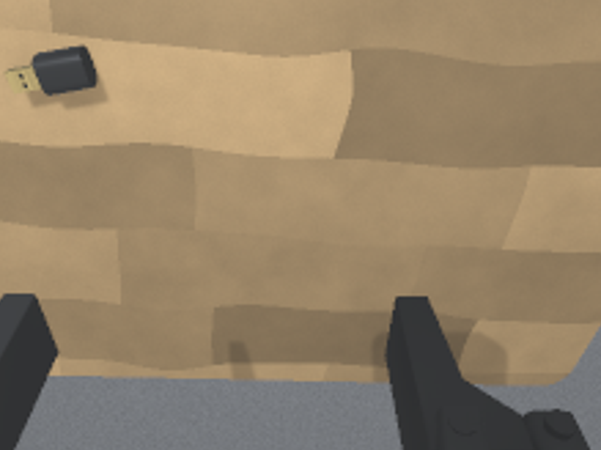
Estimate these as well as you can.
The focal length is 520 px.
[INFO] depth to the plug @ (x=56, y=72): 19.2 cm
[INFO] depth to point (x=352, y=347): 30.0 cm
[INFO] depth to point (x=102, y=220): 24.1 cm
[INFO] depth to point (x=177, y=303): 27.2 cm
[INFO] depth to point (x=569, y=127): 23.6 cm
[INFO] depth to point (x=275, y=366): 30.4 cm
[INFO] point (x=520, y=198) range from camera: 25.4 cm
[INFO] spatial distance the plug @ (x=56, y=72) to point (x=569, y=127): 21.0 cm
